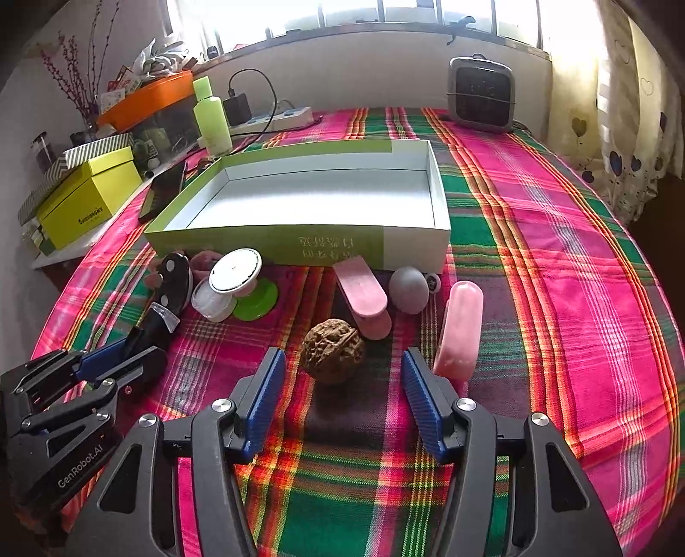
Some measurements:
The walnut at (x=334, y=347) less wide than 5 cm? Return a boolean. True
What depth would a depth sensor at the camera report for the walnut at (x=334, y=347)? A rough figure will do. About 11 cm.
